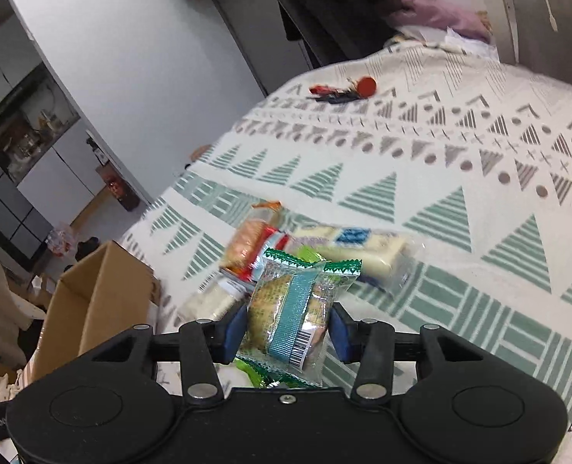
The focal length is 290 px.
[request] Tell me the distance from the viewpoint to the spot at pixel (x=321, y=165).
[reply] 0.382 m
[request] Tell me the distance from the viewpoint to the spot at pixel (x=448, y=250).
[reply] 0.216 m
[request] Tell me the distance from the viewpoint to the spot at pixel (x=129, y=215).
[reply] 1.697 m
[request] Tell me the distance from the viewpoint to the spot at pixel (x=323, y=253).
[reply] 0.243 m
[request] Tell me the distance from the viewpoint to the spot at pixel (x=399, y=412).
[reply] 0.047 m
